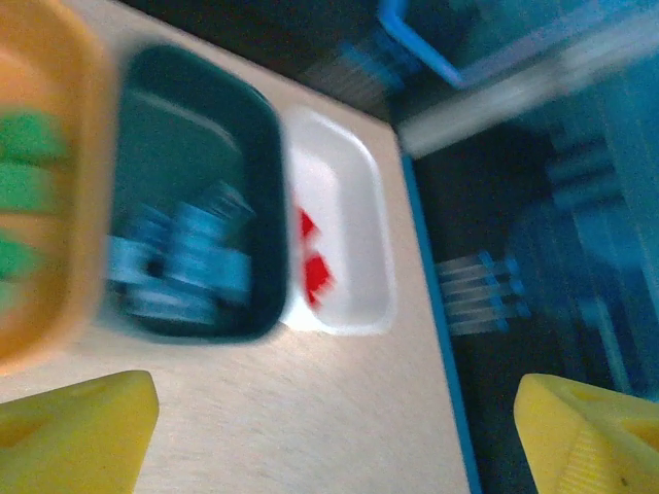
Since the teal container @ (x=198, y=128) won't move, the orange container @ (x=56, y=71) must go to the right in the image to meet it.
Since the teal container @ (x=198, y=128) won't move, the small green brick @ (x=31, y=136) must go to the right in the image to meet it.
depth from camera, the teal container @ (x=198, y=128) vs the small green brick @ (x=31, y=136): farther
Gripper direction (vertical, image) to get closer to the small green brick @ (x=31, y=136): up.
